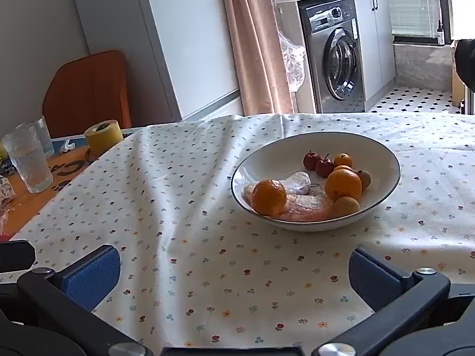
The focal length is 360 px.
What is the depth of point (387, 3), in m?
2.411
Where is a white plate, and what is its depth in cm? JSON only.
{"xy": [279, 159], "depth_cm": 49.6}
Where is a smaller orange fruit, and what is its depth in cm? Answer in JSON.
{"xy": [269, 195], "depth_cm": 36.2}
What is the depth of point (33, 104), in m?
1.350
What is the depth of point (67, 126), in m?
1.337
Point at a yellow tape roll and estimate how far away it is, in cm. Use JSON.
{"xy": [103, 135], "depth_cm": 72.3}
